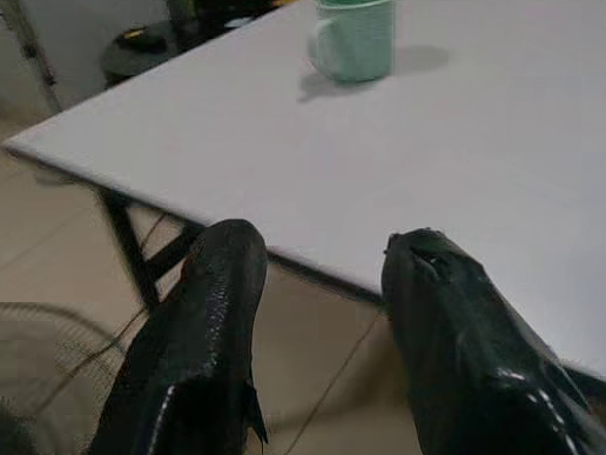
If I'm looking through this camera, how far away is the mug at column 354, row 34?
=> The depth is 46.4 cm.
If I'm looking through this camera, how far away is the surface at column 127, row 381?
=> The depth is 6.1 cm.
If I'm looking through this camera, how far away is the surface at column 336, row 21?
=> The depth is 45.6 cm.
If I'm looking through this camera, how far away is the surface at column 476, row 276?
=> The depth is 7.2 cm.
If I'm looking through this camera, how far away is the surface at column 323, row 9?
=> The depth is 45.4 cm.
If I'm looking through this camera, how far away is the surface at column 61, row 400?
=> The depth is 64.3 cm.
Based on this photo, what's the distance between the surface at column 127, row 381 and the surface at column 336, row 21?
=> Just about 45.5 cm.
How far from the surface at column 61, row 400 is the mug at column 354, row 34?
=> My estimate is 59.3 cm.
